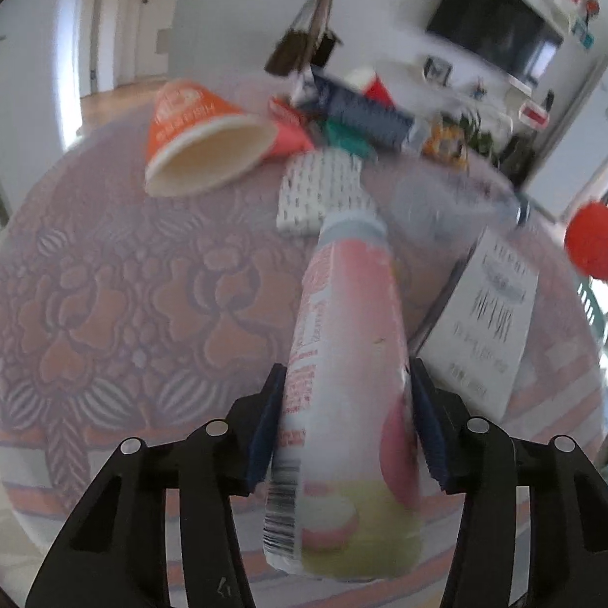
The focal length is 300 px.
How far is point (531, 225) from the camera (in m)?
0.313
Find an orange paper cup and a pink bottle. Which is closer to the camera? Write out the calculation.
Orange paper cup: pixel (203, 141), depth ≈ 16.2 cm
Pink bottle: pixel (342, 515), depth ≈ 6.1 cm
Comparison: 6.1 < 16.2
Closer: pink bottle
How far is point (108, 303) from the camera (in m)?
0.127
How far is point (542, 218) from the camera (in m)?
2.333
